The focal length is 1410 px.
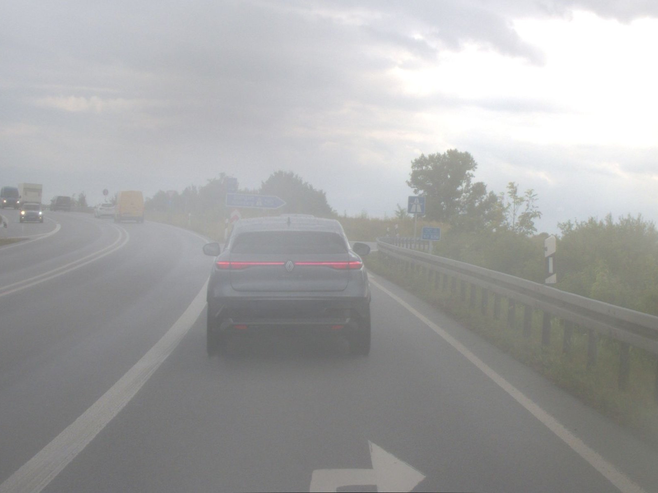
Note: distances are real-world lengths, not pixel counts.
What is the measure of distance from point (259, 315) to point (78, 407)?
3124 mm

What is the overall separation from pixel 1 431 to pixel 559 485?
3976 millimetres

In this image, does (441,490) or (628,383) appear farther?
(628,383)

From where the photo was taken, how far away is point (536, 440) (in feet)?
31.4

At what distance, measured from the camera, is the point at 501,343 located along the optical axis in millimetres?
16886

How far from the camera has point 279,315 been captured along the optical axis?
1388 centimetres

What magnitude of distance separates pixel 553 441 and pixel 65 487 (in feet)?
11.1

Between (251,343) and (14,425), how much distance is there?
158 inches

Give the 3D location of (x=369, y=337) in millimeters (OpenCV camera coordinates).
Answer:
(407, 899, 13936)

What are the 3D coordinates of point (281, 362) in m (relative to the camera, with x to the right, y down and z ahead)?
(-0.47, 1.15, 13.93)

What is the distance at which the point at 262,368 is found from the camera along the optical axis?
13.8 metres

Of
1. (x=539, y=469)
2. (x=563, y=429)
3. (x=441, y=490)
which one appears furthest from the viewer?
(x=563, y=429)

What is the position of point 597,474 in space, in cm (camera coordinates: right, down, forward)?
(159, 134, 832)

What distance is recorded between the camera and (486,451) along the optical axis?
912 cm

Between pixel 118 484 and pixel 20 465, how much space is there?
0.97m

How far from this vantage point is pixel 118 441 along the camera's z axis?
31.5ft

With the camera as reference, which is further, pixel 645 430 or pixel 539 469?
pixel 645 430

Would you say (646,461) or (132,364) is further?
(132,364)

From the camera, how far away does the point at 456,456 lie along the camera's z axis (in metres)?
8.89

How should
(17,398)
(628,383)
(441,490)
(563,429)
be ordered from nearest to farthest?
(441,490), (563,429), (17,398), (628,383)

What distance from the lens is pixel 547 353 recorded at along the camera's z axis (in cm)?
1592

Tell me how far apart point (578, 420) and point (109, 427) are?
3.48 meters

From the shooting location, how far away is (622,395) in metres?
12.4
